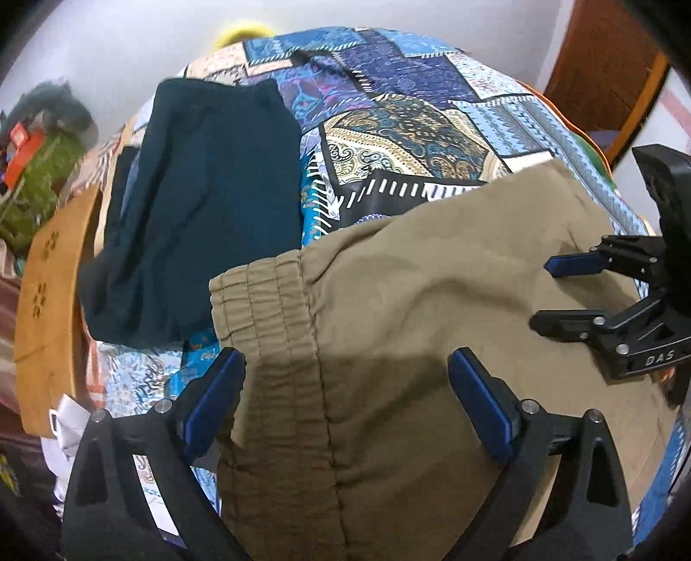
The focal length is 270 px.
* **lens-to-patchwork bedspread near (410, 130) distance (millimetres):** 233
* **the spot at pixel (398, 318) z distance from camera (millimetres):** 120
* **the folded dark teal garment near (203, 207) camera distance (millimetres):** 228
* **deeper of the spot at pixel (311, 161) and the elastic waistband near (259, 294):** spot at pixel (311, 161)
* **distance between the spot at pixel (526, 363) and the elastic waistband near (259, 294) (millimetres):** 147
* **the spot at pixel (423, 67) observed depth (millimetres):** 361
